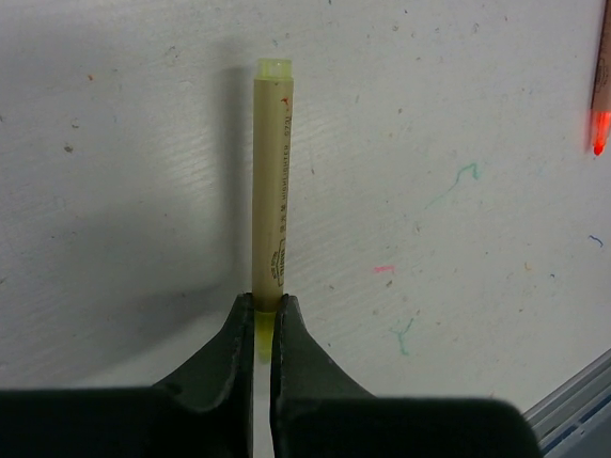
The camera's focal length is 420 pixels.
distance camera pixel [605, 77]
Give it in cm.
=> Approximately 21.6 centimeters.
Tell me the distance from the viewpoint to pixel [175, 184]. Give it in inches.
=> Approximately 5.3 inches.
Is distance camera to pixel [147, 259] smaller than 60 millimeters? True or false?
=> False.
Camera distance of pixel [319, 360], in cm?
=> Approximately 8.8 centimeters.
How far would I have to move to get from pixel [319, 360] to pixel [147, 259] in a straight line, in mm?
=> Approximately 78 millimeters.
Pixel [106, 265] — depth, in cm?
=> Approximately 13.3 centimeters.
